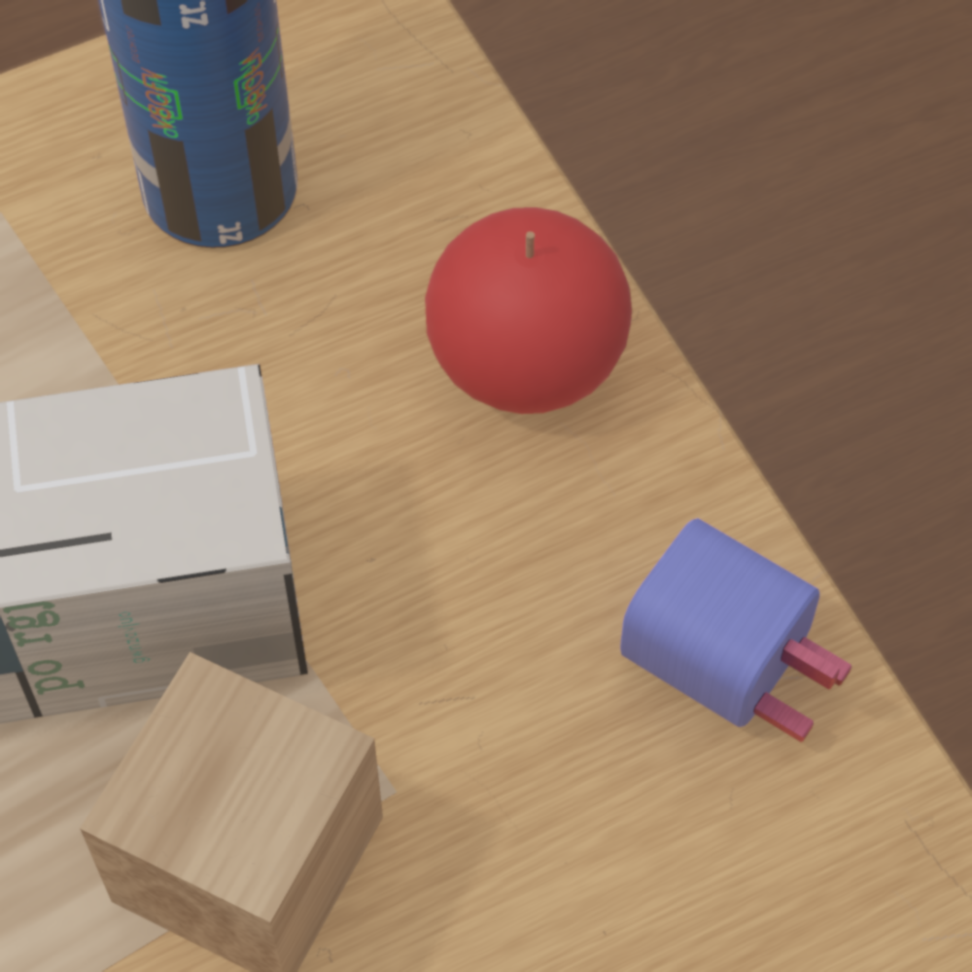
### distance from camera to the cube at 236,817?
59.4 cm, roughly.

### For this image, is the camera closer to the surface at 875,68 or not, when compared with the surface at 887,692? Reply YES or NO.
NO

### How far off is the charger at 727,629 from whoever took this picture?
I'd say 64.3 cm.

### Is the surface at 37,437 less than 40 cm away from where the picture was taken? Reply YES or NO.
NO

